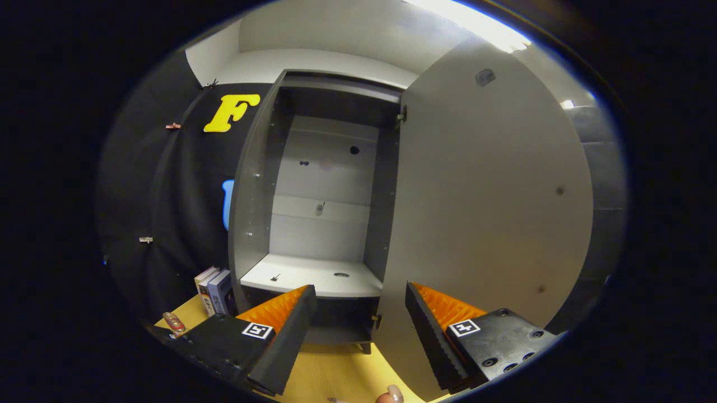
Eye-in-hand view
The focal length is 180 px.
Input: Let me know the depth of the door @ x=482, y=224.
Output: 0.178 metres
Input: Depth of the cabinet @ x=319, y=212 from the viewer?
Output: 0.608 metres
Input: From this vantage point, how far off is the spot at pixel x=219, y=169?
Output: 0.628 metres
